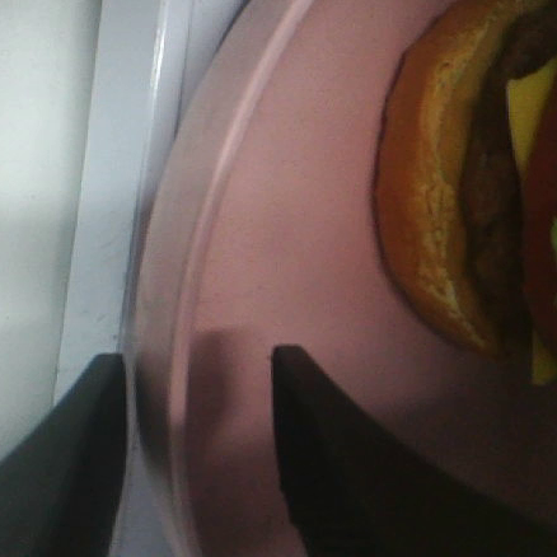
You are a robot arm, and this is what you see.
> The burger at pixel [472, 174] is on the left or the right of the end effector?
Right
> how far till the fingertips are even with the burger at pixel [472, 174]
About 3.9 centimeters
